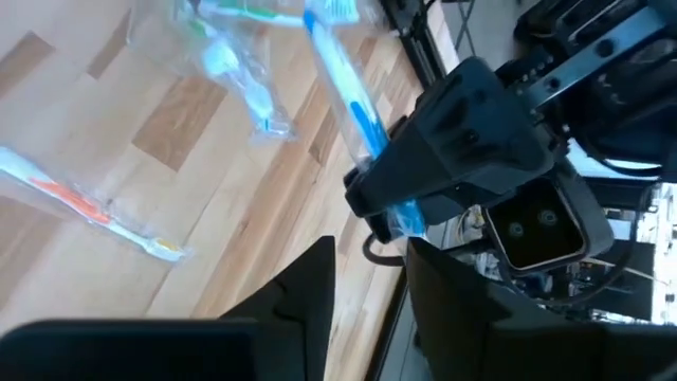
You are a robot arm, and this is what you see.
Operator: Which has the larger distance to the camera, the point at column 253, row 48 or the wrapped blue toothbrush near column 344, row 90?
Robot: The point at column 253, row 48.
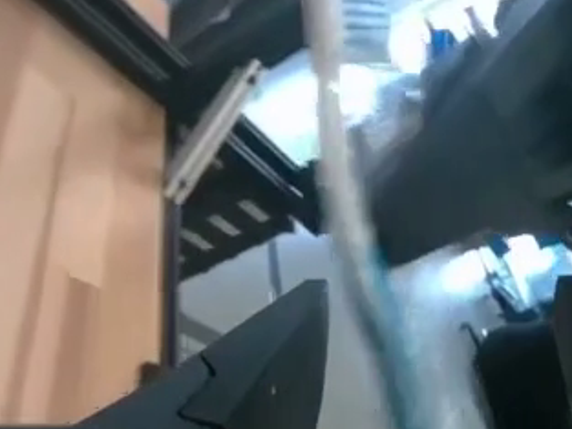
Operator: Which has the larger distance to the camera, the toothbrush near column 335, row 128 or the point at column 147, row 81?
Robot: The point at column 147, row 81.
